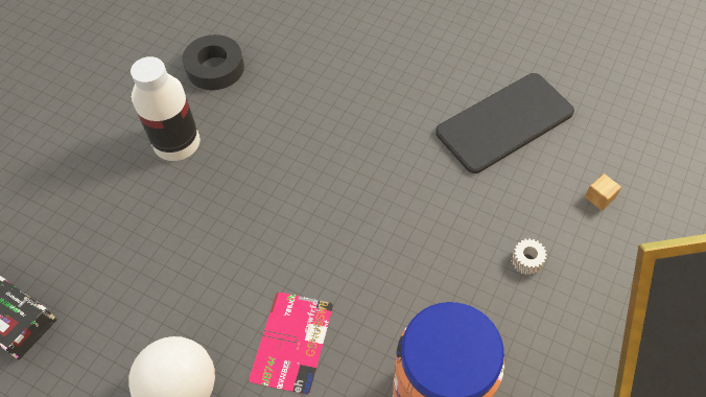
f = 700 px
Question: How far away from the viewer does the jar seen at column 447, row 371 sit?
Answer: 49.0cm

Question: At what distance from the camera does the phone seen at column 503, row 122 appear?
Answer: 74.0cm

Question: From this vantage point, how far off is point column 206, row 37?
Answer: 79.5cm

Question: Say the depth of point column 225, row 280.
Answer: 66.0cm

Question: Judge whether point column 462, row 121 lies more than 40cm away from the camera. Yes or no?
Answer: yes

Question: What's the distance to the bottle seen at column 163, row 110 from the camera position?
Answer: 66.6cm

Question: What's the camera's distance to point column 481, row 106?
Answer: 75.2cm

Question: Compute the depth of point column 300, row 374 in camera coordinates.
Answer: 61.1cm

